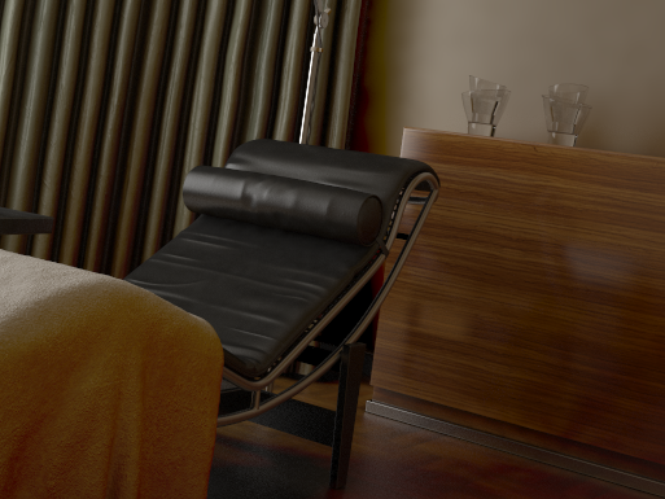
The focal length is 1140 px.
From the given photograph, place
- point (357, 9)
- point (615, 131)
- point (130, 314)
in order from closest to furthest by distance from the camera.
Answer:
1. point (130, 314)
2. point (615, 131)
3. point (357, 9)

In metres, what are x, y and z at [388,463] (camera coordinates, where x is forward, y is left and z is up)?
(3.15, -0.14, -0.55)

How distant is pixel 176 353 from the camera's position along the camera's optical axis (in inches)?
88.0

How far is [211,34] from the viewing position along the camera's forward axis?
3884mm

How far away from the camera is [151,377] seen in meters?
2.19

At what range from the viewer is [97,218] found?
3858 mm

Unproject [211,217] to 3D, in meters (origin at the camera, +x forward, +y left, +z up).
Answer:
(3.15, 0.33, 0.09)

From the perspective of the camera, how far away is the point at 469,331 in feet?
11.5

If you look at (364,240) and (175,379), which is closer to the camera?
(175,379)

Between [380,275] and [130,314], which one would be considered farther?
[380,275]

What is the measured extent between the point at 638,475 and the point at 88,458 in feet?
5.83

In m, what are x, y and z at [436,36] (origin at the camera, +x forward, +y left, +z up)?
(4.03, -0.37, 0.75)

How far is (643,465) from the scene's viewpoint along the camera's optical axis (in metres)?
3.27

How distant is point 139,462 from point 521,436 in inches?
63.1

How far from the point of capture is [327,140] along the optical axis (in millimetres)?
3986

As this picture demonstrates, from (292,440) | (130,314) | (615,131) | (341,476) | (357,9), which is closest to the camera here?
(130,314)

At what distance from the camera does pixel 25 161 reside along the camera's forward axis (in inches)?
147

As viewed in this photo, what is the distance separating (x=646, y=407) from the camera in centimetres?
323

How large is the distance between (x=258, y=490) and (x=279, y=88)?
64.1 inches

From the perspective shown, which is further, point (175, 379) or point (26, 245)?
point (26, 245)

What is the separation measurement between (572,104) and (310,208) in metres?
1.02

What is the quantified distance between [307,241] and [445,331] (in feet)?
2.46

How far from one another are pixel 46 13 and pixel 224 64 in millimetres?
636
